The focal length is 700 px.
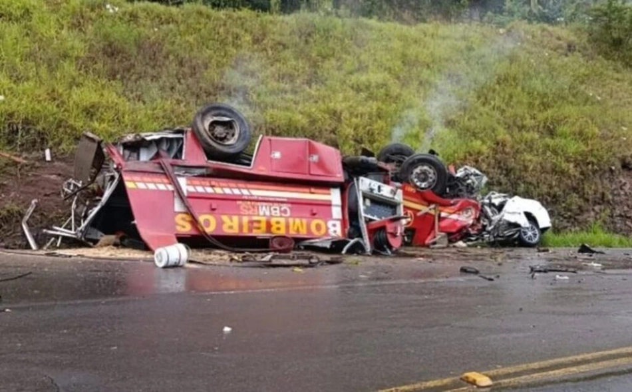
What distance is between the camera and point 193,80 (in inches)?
686

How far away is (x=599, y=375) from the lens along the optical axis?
400 cm

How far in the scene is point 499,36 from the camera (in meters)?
28.2

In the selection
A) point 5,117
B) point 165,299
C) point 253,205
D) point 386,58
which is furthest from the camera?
point 386,58

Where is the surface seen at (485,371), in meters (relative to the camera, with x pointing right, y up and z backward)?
(0.97, -1.00, -4.00)

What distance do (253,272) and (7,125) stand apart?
6.85 metres

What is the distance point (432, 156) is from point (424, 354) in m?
9.01

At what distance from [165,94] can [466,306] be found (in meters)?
11.5

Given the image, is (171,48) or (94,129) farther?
(171,48)

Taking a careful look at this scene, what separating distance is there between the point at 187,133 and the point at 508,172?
1037cm

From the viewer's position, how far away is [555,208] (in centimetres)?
1786

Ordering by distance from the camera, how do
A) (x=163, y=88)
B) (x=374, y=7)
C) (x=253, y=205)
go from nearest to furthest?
(x=253, y=205), (x=163, y=88), (x=374, y=7)

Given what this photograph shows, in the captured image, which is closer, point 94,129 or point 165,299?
point 165,299

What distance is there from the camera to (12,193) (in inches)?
437

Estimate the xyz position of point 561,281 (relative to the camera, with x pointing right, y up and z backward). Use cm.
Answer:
(299, -104, -854)

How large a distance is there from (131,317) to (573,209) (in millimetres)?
15102

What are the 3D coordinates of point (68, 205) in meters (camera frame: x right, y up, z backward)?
(-3.90, -0.15, -11.09)

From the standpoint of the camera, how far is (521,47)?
2739 cm

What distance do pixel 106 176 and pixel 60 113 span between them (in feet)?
12.7

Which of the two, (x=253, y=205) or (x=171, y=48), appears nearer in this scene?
(x=253, y=205)

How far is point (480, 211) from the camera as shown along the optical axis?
14.3 m

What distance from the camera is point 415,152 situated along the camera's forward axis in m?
17.2

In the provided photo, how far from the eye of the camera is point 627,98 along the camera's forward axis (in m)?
25.0
